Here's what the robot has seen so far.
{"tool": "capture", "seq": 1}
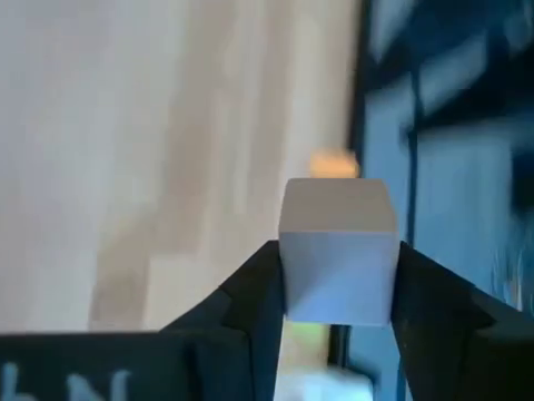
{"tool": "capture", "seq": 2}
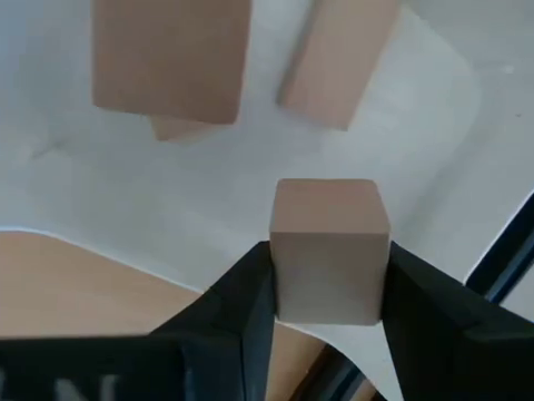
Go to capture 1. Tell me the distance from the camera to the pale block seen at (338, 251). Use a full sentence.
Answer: The estimated depth of the pale block seen at (338, 251) from the camera is 9.0 cm.
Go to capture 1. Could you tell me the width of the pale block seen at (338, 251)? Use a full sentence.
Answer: In reality, the pale block seen at (338, 251) is 3.0 cm wide.
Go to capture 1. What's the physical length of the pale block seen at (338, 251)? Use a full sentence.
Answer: Physically, the pale block seen at (338, 251) is about 4.4 cm in length.
